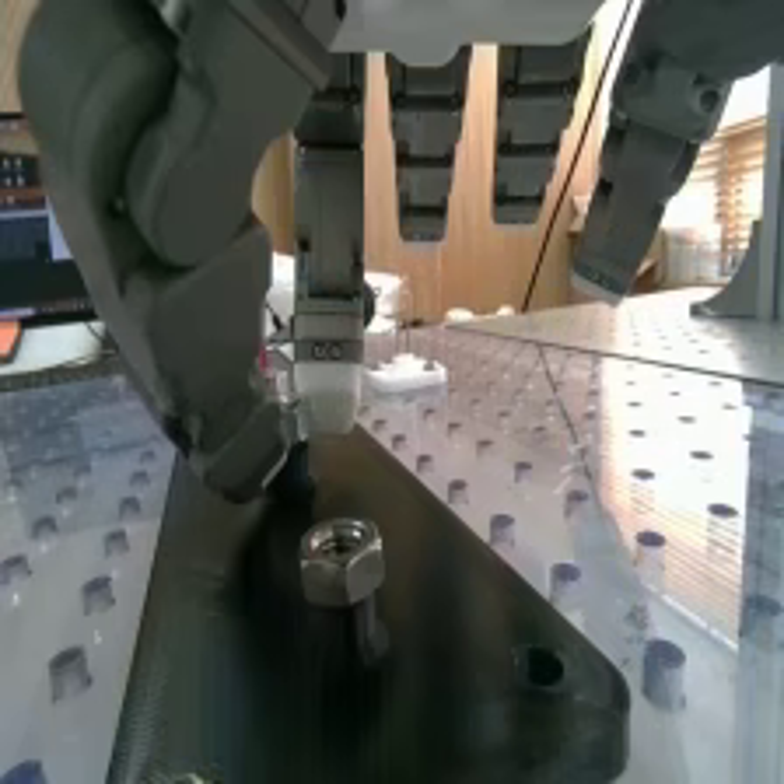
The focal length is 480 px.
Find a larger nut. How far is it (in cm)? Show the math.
Location: (341, 561)
Opposite edges: (343, 519), (343, 603)
Size in the image = 603 - 519 = 84 px
Actual size ≈ 1.3 cm
Distance = focal length · actual size / size in the image = 480 · 1.3 / 84 = 7.4 cm
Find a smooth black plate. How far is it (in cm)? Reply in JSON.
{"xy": [236, 680], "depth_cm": 7.3}
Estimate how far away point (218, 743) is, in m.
0.064
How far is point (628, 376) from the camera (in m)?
0.250
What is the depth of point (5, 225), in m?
0.936
